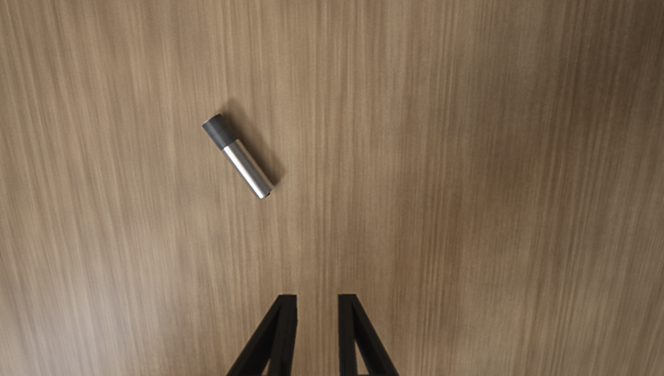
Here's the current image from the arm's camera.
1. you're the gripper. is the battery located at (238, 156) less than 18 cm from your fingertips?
yes
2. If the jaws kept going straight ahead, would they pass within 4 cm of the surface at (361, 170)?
yes
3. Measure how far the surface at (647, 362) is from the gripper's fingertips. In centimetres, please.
24.7 cm
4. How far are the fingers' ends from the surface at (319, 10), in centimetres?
13.5 cm
